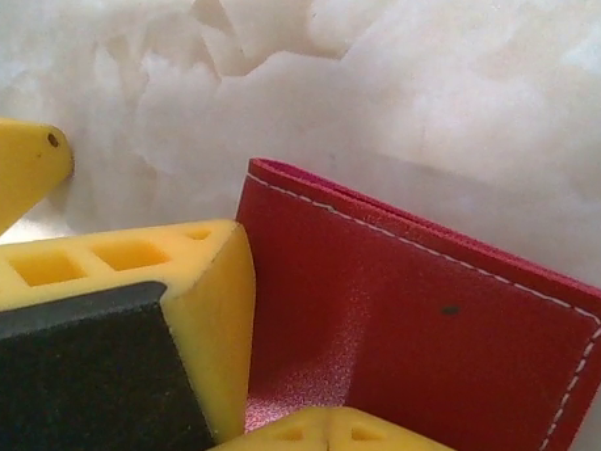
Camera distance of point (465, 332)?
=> 0.085 m
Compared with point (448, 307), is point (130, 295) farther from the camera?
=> nope
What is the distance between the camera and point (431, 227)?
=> 0.090 m
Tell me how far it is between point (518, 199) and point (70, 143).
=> 0.138 m
